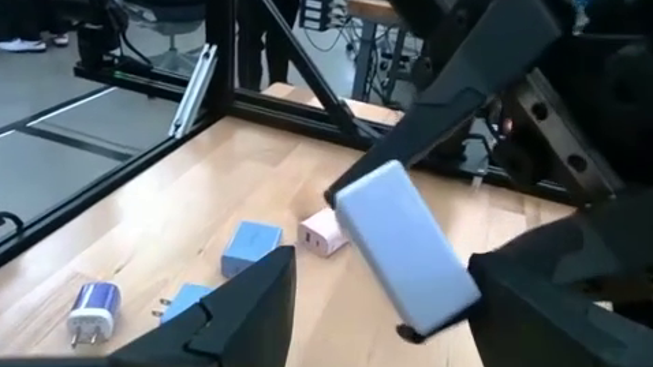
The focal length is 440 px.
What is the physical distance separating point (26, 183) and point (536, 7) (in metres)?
2.232

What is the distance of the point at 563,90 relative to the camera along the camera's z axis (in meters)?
0.138

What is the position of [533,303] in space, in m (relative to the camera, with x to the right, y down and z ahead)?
(0.035, 0.020, 0.073)

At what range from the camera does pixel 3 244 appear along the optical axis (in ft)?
1.361

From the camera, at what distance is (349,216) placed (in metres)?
0.095

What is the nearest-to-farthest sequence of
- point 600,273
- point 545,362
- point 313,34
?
point 545,362 → point 600,273 → point 313,34

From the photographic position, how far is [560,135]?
0.455ft

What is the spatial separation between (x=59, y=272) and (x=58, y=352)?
90 mm

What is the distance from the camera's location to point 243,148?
64.0 cm

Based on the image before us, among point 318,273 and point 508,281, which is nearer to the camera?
point 508,281

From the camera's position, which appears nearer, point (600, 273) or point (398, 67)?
point (600, 273)

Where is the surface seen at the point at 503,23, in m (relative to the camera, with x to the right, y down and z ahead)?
(0.048, -0.043, 0.119)

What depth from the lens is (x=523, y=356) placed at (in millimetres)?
76

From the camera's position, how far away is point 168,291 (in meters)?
0.398

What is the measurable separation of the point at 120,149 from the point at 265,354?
239.4cm

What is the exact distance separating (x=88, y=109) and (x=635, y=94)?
2.875m

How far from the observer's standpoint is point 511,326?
80 millimetres

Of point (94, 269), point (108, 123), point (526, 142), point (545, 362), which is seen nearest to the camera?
point (545, 362)

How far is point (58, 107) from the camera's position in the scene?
100.70 inches

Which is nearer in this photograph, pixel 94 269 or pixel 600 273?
pixel 600 273

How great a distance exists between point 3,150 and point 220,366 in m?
2.545

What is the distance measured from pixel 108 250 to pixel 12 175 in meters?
1.903

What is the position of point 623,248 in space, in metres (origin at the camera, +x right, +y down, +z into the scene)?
(0.077, 0.017, 0.112)
